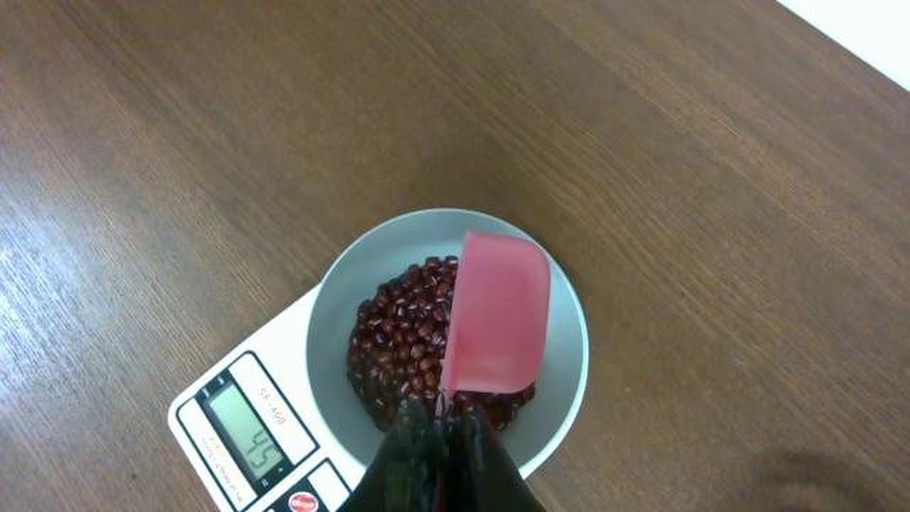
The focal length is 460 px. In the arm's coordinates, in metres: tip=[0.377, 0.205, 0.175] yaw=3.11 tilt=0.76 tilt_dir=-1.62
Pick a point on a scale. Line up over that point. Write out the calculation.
Scale: pixel (273, 464)
Where the gripper would land: (446, 419)
Gap right in the picture ≈ -0.091 m
Gap up in the picture ≈ -0.023 m
Picture right, in the arm's axes = (cos(yaw), sin(yaw)) = (cos(3.11), sin(3.11)) = (-1.000, 0.032)
Picture up, in the arm's axes = (-sin(yaw), cos(yaw)) = (-0.032, -1.000)
Move = gap right * picture right + gap up * picture up = -0.091 * (-1.000, 0.032) + (-0.023) * (-0.032, -1.000) = (0.092, 0.020) m
New position = tip + move = (0.377, 0.205) + (0.092, 0.020) = (0.469, 0.225) m
Distance to move = sqrt(0.092^2 + 0.020^2) = 0.094 m
Already lined up (within 0.02 m)? 0.094 >= 0.02, so no
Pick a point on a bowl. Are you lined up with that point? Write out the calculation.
Bowl: pixel (424, 233)
Where the gripper would land: (446, 419)
Gap right in the picture ≈ -0.012 m
Gap up in the picture ≈ 0.086 m
Picture right, in the arm's axes = (cos(yaw), sin(yaw)) = (cos(3.11), sin(3.11)) = (-1.000, 0.032)
Picture up, in the arm's axes = (-sin(yaw), cos(yaw)) = (-0.032, -1.000)
Move = gap right * picture right + gap up * picture up = -0.012 * (-1.000, 0.032) + 0.086 * (-0.032, -1.000) = (0.009, -0.086) m
New position = tip + move = (0.377, 0.205) + (0.009, -0.086) = (0.386, 0.119) m
Distance to move = sqrt(0.009^2 + (-0.086)^2) = 0.086 m
Lined up (within 0.02 m)? 0.086 >= 0.02, so no
